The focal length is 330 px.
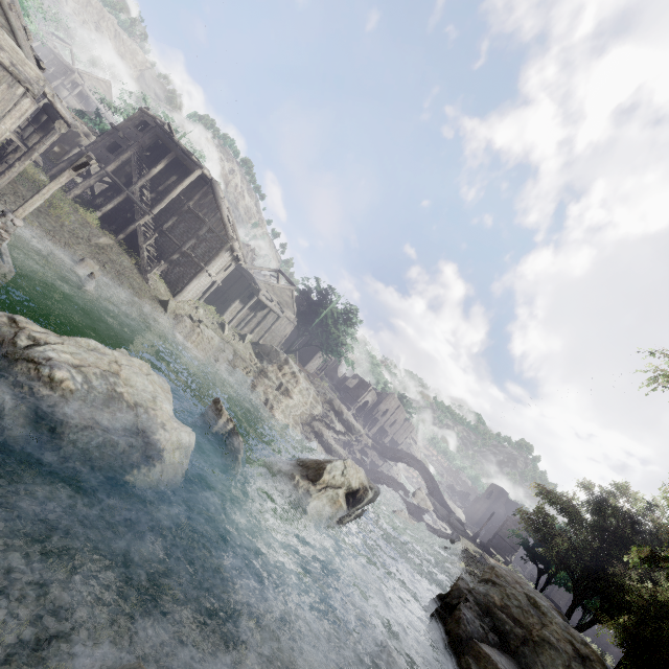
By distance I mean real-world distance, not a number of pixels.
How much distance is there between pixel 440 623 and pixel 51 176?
3665 cm

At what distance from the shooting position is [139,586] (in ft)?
21.8

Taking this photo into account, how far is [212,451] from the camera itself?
14.4m

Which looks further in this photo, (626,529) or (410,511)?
(410,511)

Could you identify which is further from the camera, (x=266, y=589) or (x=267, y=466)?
(x=267, y=466)

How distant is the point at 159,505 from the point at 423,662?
10163 millimetres

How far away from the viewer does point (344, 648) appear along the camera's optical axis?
31.0 ft

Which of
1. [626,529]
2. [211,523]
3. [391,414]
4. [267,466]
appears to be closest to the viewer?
[211,523]

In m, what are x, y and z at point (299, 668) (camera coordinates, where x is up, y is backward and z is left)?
(-7.49, -7.50, 0.79)

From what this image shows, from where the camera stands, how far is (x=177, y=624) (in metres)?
6.43

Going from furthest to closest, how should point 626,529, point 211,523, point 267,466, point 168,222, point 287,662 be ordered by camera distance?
point 168,222, point 626,529, point 267,466, point 211,523, point 287,662

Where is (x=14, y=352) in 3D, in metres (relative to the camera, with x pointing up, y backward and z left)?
(-0.44, -8.10, 7.76)

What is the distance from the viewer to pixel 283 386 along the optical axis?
112 ft

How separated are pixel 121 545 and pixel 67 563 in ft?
4.62

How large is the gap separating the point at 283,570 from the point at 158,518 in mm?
4970

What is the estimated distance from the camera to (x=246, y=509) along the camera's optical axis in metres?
13.0

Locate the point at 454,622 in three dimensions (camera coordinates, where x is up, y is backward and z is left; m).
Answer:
(-11.22, -13.03, -4.66)

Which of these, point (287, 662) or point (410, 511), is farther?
point (410, 511)

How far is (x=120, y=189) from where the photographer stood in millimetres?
27500

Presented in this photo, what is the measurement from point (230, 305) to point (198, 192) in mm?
11798

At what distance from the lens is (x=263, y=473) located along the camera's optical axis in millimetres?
15852

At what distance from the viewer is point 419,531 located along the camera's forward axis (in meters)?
30.3

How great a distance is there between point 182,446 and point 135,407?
7.06ft
